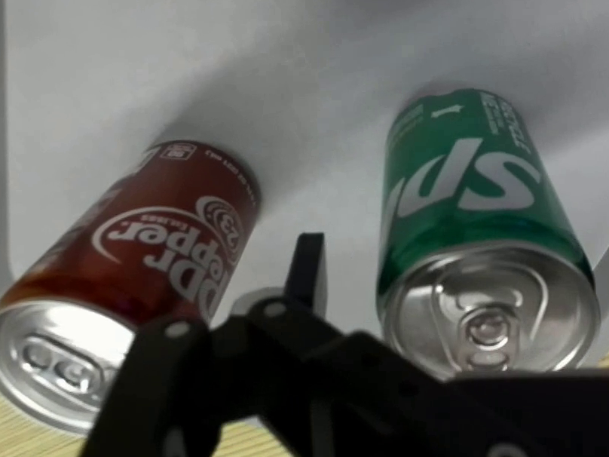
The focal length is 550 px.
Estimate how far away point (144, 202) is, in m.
0.184
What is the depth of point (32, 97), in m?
0.229
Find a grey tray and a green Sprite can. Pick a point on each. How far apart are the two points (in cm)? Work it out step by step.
Grey tray: pixel (246, 36), depth ≈ 21.1 cm
Green Sprite can: pixel (484, 296), depth ≈ 13.6 cm
Gap in the image plane ≈ 11.4 cm
Depth gap = 21.1 − 13.6 = 7.5 cm
Straight-line distance = √(gap in the image plane² + depth gap²) = √(11.4² + 7.5²) = 13.6 cm
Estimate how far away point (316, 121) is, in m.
0.226
